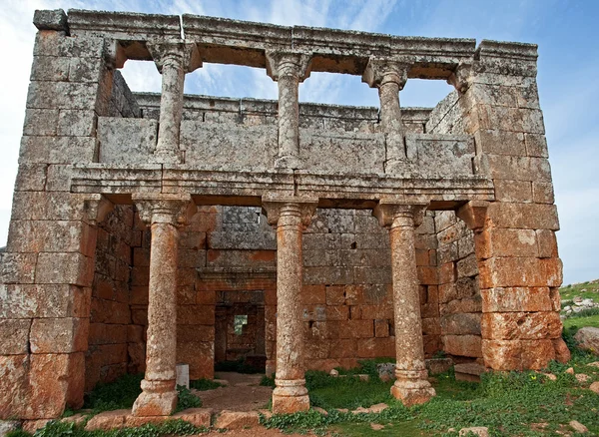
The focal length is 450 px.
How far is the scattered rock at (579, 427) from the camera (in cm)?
575.0
